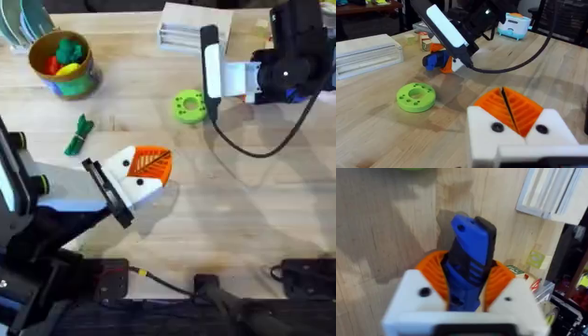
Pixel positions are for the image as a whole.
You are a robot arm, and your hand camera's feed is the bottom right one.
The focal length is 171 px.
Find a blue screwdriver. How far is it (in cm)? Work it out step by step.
Pixel: (469, 259)
Edges: (442, 261), (491, 267)
Span in the image = √((491 - 442)² + (267 - 261)²) = 49 px
True span ≈ 5.2 cm
Depth = focal length × true span / span in the image = 171 × 5.2 / 49 = 18.1 cm
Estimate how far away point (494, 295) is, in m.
0.14
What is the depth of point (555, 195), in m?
0.23
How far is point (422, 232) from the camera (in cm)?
17.7
